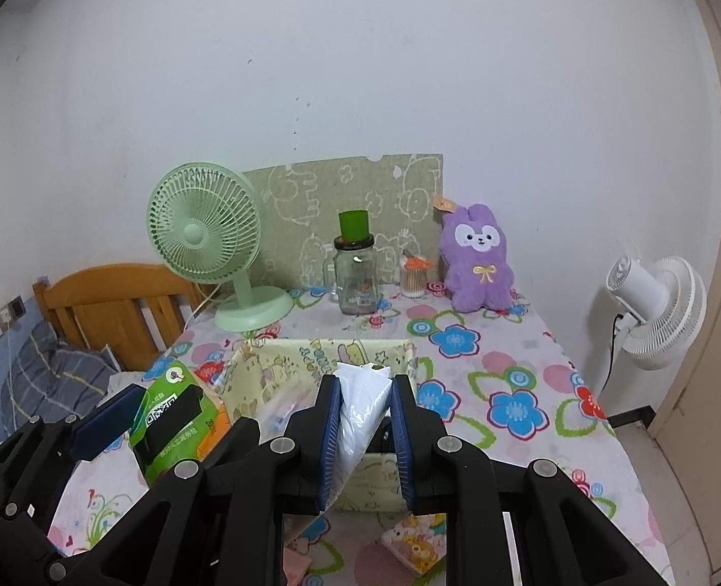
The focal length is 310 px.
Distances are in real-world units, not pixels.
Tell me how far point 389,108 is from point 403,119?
3.7 centimetres

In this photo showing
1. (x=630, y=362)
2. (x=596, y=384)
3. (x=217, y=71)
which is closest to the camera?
(x=217, y=71)

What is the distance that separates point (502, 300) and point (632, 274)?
0.327 meters

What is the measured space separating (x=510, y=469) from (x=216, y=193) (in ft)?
1.591

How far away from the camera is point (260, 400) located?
35.3cm

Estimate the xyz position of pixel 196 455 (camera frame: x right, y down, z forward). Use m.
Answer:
(-0.072, 0.070, 0.110)

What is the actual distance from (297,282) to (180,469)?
0.673 meters

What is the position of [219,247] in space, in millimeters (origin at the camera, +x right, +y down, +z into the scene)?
(-223, -74, 460)

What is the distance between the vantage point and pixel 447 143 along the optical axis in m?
0.571

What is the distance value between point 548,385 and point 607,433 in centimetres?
11.4

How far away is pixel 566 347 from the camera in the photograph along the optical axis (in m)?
0.753

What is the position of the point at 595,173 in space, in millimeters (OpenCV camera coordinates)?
(556, -293, 551)

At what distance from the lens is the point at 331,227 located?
0.665 m

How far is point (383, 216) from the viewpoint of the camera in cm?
64.9

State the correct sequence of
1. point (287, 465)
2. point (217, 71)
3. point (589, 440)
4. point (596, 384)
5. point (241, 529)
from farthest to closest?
1. point (596, 384)
2. point (217, 71)
3. point (589, 440)
4. point (287, 465)
5. point (241, 529)

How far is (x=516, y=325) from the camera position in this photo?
0.501 m

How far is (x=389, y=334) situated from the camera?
516 mm

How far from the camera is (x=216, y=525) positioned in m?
0.061

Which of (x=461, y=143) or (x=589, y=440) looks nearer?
(x=589, y=440)

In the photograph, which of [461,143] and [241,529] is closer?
[241,529]

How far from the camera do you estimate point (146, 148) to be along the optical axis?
0.588m

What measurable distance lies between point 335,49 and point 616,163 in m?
0.700

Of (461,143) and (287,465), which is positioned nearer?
(287,465)
